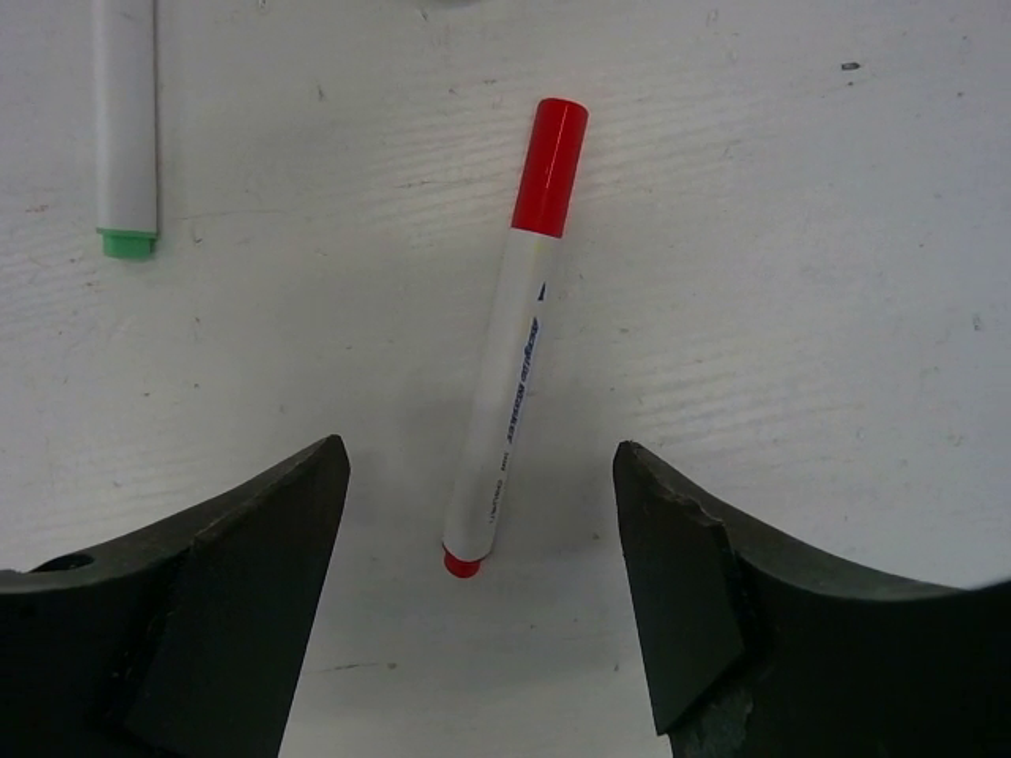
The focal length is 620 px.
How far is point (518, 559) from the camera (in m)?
0.175
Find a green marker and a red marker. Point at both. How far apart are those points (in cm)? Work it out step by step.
Green marker: pixel (125, 128), depth ≈ 14.8 cm
Red marker: pixel (514, 356), depth ≈ 15.8 cm
Offset across the image ≈ 10.9 cm
Depth offset = 15.8 - 14.8 = 1.0 cm
Distance = √(offset across the image² + depth offset²) = √(10.9² + 1.0²) = 10.9 cm
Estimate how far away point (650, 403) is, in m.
0.165
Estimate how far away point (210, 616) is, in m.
0.082
